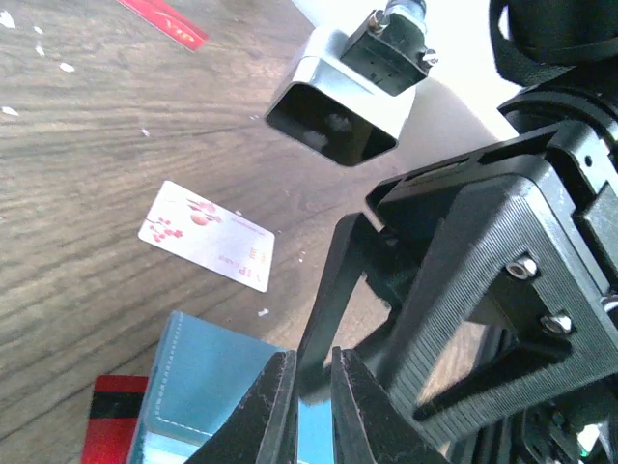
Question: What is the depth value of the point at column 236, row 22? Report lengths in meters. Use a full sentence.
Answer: The depth of the point at column 236, row 22 is 0.468 m.

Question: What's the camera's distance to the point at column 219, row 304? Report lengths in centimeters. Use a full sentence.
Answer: From where the picture was taken, the point at column 219, row 304 is about 22.3 cm away.

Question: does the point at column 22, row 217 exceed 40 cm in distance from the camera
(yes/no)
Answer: no

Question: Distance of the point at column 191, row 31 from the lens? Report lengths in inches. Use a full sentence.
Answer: The z-distance from the camera to the point at column 191, row 31 is 15.2 in.

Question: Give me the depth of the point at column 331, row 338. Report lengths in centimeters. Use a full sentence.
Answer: The distance between the lens and the point at column 331, row 338 is 15.1 cm.

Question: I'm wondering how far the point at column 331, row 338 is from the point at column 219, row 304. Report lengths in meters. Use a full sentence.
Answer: The Euclidean distance from the point at column 219, row 304 to the point at column 331, row 338 measures 0.095 m.

